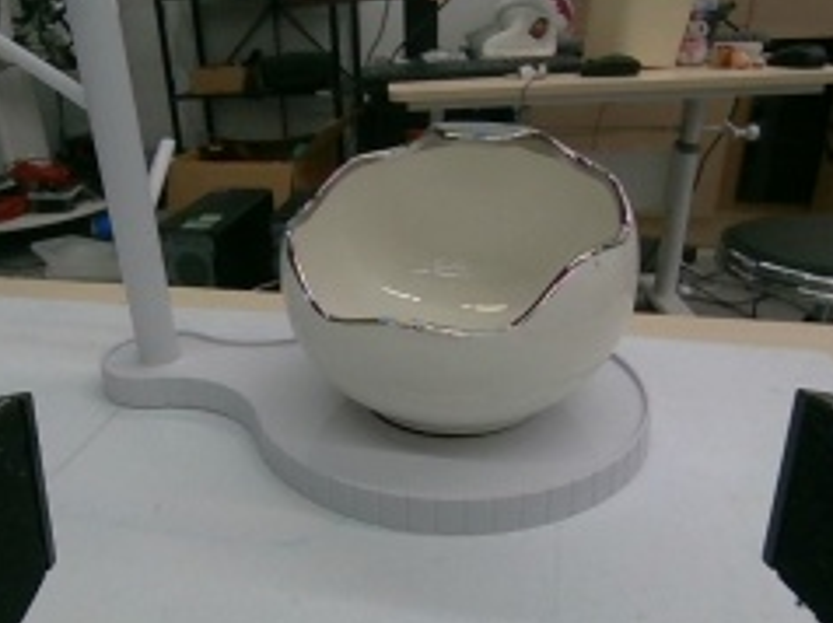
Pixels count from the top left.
The cream bowl near (460, 278) has a width of 0.128 meters.
A straight line from the cream bowl near (460, 278) to the white post near (110, 166) would be 0.162 meters long.
